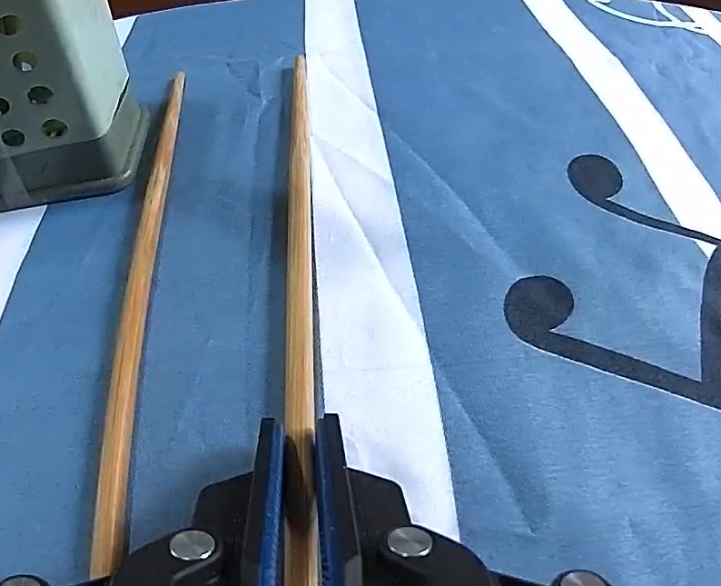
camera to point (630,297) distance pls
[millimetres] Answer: about 155 mm
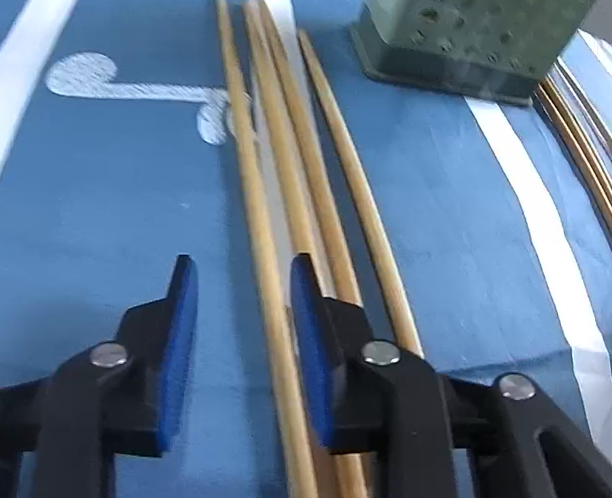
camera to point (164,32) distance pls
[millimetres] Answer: about 207 mm
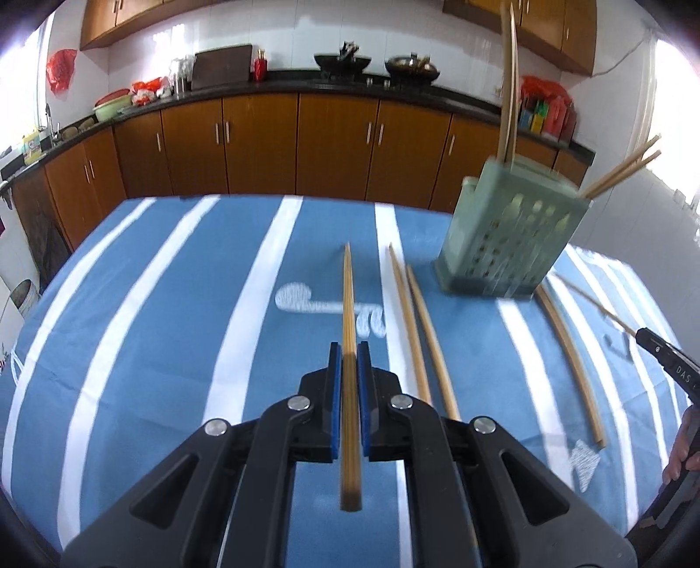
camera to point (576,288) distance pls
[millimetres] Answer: about 308 mm
